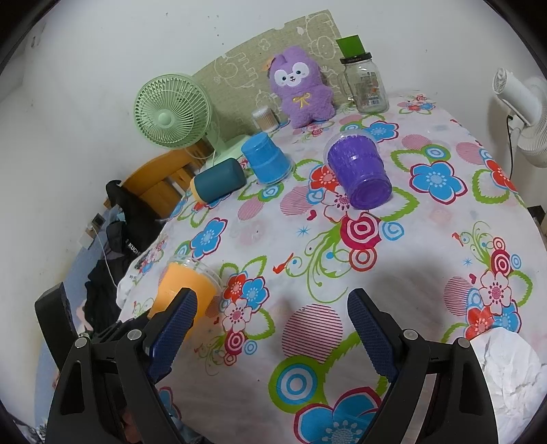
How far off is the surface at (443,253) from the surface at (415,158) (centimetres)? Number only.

16.4

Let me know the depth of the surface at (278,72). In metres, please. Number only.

0.416

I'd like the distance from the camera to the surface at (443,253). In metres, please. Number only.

0.152

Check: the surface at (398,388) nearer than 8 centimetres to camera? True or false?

True.

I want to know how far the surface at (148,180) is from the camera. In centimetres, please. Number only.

85.6

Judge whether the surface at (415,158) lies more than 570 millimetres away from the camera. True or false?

False.

